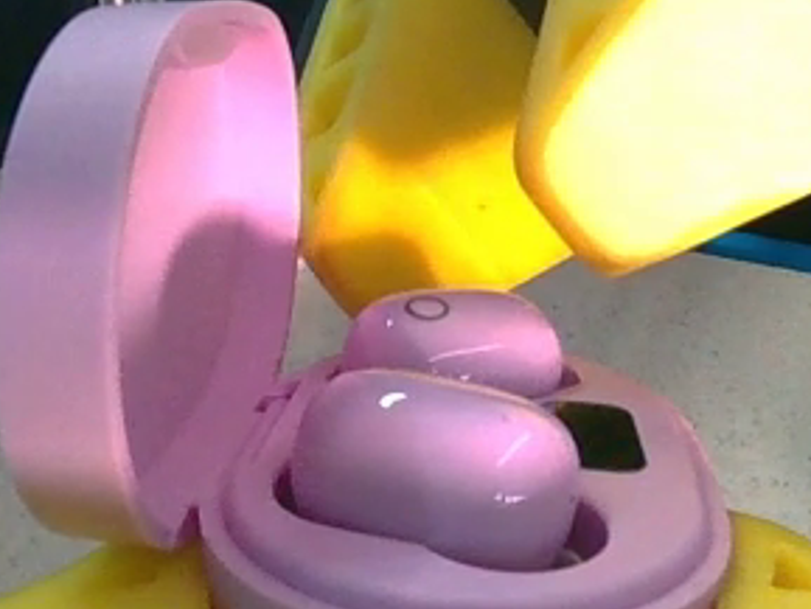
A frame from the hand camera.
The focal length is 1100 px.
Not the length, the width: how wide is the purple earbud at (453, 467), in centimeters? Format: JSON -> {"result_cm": 1.2}
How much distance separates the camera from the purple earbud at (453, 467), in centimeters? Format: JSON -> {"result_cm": 7.1}
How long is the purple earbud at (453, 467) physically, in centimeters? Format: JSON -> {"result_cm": 2.0}
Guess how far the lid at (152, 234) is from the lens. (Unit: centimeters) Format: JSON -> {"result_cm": 9.1}
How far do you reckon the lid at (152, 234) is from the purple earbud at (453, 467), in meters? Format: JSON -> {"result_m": 0.035}
